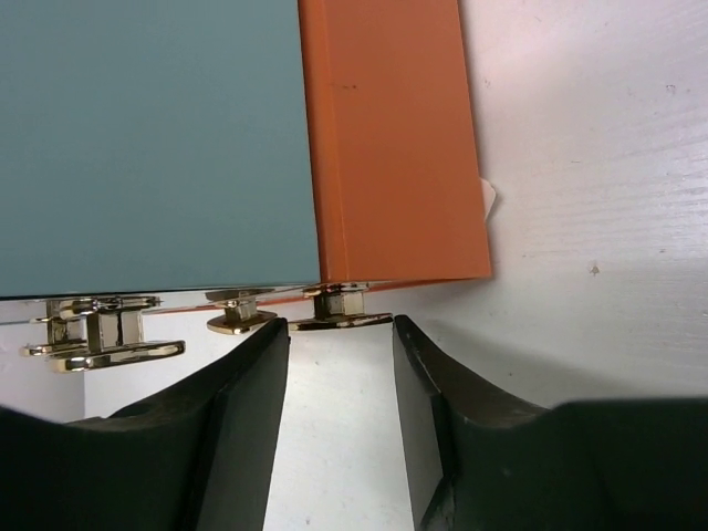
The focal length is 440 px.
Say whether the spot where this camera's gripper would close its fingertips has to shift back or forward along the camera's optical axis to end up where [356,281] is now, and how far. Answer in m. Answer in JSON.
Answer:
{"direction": "back", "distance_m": 0.045}

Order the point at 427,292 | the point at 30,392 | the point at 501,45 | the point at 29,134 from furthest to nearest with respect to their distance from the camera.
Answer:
the point at 30,392
the point at 427,292
the point at 501,45
the point at 29,134

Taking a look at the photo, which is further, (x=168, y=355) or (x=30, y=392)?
(x=30, y=392)

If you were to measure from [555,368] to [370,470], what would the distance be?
0.348ft

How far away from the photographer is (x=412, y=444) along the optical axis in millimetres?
93

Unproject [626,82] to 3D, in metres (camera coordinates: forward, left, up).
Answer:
(0.120, -0.075, 0.052)

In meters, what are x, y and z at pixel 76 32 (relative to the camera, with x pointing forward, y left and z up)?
(0.075, 0.048, 0.041)

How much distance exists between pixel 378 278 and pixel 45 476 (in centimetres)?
8.0

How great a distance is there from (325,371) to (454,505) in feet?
0.550

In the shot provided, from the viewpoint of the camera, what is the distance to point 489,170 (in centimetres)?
15.2

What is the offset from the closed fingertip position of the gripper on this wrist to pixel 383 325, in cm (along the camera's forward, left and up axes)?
(4.5, -1.7, -0.6)

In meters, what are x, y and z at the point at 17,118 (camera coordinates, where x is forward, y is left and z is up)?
(0.068, 0.053, 0.024)

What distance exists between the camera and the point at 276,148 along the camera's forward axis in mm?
96

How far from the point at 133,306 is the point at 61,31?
5.5cm

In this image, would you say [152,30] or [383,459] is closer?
[152,30]

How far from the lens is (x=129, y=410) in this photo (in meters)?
0.074

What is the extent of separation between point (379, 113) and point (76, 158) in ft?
0.238

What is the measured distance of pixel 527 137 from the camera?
142 mm

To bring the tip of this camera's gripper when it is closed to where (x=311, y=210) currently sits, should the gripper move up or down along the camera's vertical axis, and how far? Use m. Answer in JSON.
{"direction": "up", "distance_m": 0.032}

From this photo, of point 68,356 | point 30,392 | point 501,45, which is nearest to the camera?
point 68,356

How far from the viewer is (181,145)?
8.4 centimetres

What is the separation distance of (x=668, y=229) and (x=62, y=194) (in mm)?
137

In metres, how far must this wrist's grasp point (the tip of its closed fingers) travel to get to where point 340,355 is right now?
0.073

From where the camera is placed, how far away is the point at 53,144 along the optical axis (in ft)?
0.231

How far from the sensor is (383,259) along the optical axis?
110 millimetres

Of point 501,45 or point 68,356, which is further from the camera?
point 501,45

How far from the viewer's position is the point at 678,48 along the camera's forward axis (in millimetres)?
112
